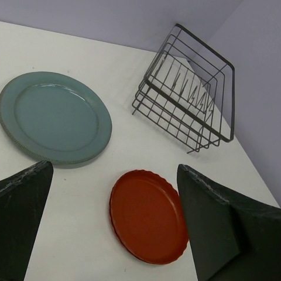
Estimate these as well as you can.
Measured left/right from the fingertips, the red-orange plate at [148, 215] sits 0.054m to the right.
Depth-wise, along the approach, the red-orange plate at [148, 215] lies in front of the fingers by 0.087m.
